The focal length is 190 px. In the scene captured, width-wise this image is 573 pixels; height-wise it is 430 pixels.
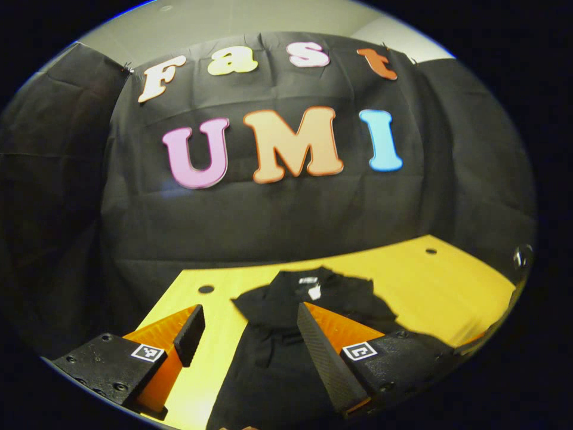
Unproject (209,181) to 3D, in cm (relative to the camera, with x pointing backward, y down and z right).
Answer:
(-63.3, -13.9, -27.4)

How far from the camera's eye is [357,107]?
59.6cm

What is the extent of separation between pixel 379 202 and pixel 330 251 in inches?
11.26

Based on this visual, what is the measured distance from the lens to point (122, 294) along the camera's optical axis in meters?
0.56

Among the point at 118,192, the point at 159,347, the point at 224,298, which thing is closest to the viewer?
the point at 159,347

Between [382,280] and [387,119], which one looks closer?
[382,280]

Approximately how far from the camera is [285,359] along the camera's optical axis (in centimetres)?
22.0

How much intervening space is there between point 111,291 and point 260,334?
0.76m

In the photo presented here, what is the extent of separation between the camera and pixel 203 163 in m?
0.62

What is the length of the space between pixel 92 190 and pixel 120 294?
0.57 m

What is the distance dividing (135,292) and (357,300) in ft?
3.06

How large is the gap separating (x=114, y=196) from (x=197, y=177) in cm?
43.5

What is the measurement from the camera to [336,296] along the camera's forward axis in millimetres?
369

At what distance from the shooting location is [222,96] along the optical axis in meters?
0.57

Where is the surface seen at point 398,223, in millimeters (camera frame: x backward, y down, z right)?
(-667, 37, 456)

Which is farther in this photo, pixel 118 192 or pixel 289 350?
pixel 118 192

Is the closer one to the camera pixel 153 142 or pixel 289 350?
pixel 289 350

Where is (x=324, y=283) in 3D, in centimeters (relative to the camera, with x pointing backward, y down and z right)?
(-43.7, 19.2, 10.0)

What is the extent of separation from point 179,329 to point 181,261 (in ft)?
2.29

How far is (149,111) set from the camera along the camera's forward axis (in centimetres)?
56.4

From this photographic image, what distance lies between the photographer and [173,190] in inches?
24.86

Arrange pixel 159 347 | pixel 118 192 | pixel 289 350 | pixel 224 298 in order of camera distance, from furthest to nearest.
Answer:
pixel 118 192, pixel 224 298, pixel 289 350, pixel 159 347

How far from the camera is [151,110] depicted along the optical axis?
56.4 centimetres
